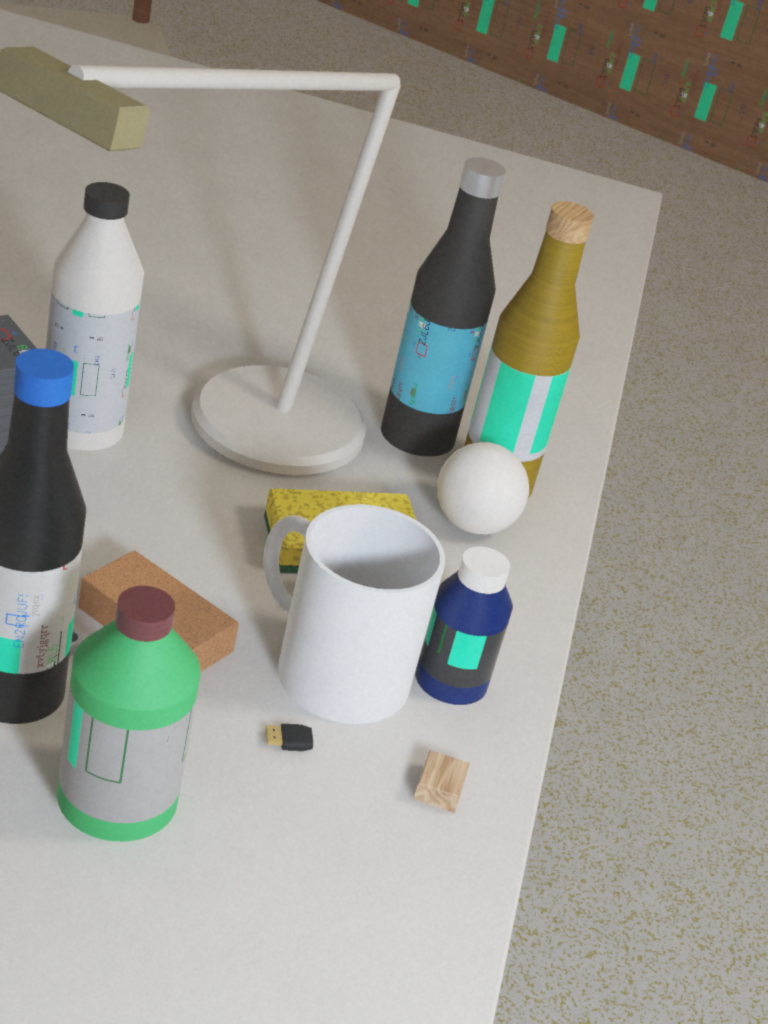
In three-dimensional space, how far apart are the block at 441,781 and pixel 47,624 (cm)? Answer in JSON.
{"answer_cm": 24.9}
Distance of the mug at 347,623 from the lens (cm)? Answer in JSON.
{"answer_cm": 100.1}
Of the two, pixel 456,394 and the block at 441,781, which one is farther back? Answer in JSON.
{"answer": "pixel 456,394"}
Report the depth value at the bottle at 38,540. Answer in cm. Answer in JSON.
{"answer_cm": 91.1}
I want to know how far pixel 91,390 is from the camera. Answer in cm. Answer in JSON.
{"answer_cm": 119.3}
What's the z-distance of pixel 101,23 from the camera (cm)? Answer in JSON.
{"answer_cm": 266.2}
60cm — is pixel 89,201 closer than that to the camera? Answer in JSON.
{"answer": false}
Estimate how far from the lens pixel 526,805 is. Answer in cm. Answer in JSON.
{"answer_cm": 101.9}
